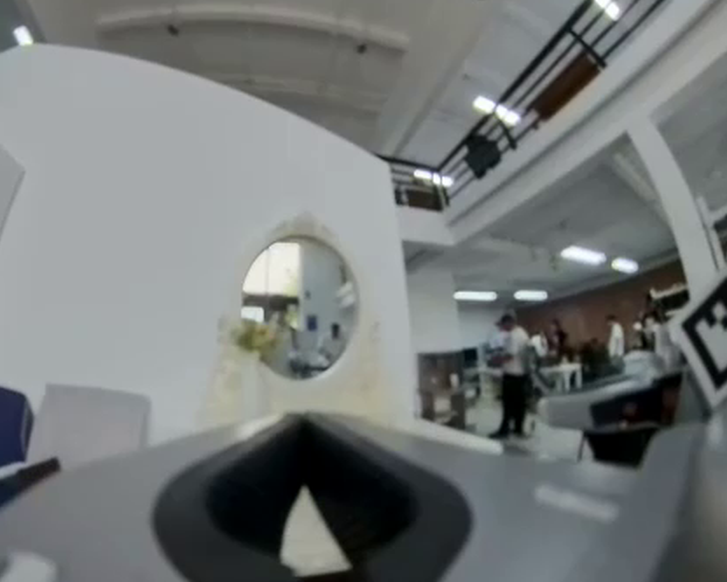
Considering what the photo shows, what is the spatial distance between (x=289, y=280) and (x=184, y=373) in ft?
1.703

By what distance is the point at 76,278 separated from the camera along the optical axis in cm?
64.3

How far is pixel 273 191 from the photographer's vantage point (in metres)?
1.035

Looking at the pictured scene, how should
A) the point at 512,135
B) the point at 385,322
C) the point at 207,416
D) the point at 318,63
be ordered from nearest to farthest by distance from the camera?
1. the point at 207,416
2. the point at 385,322
3. the point at 512,135
4. the point at 318,63

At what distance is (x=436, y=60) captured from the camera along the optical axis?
11.454ft

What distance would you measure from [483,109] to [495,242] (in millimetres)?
2939

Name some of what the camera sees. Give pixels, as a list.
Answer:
- mirror (297, 308)

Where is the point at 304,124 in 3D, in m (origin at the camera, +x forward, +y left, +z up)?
(1.213, 0.272, 0.872)

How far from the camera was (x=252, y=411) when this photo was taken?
2.356 feet

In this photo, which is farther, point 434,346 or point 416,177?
point 434,346

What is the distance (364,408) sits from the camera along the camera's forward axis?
969 mm

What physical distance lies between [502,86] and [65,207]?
21.973 feet

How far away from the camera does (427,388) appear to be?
13.547 feet

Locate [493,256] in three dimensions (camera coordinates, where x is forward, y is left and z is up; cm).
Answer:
(419.3, -210.6, 54.5)

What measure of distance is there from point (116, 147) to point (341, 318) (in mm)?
1340

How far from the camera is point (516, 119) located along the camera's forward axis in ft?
9.635

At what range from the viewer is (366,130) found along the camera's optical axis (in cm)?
545.5

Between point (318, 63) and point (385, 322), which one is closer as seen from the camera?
point (385, 322)
